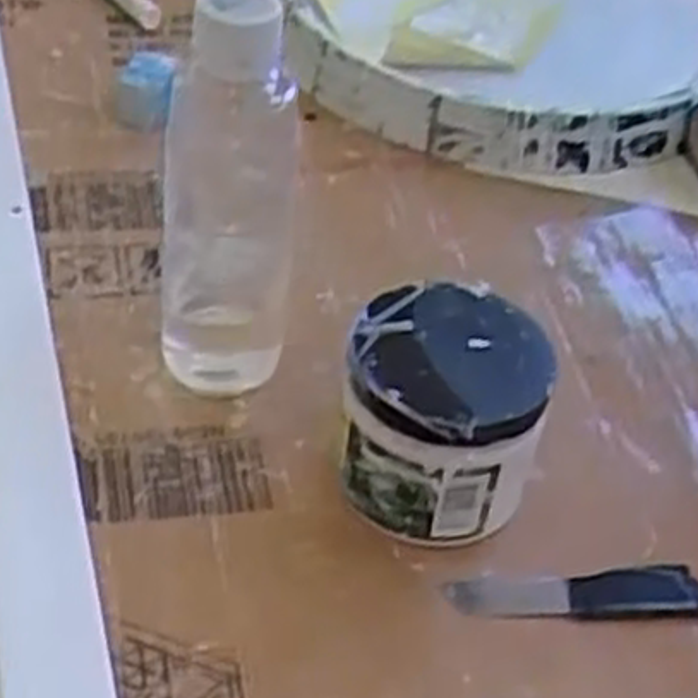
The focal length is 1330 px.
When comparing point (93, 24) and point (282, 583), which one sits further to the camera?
point (93, 24)

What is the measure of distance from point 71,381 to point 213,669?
159 millimetres

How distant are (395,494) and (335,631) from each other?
59 millimetres

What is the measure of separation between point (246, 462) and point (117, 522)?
0.062 m

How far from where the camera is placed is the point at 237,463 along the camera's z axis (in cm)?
56.0

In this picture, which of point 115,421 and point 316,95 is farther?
point 316,95

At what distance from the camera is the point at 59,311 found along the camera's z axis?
0.624 metres

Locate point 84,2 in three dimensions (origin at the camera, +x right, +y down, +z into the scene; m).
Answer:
(-0.153, -0.200, 0.777)

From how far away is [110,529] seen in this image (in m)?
0.534

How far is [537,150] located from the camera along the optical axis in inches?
27.34

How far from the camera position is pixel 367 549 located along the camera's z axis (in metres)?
0.534

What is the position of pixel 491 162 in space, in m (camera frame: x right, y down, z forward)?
(0.072, -0.095, 0.691)

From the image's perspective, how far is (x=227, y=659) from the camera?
19.29 inches

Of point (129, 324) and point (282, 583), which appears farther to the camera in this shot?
point (129, 324)

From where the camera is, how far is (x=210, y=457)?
56.1 cm

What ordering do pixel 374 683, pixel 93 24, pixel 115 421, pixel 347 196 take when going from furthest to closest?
pixel 93 24
pixel 347 196
pixel 115 421
pixel 374 683

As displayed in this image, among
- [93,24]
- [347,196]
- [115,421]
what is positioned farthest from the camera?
[93,24]

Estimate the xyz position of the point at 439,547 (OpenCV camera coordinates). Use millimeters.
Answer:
(37, 80, 533)

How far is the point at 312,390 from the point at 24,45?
1.002 ft

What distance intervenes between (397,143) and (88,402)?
22.8 cm

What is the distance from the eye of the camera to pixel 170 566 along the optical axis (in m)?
0.522

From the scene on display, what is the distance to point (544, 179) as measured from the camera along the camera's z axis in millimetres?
702

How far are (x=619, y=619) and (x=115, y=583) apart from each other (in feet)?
0.653
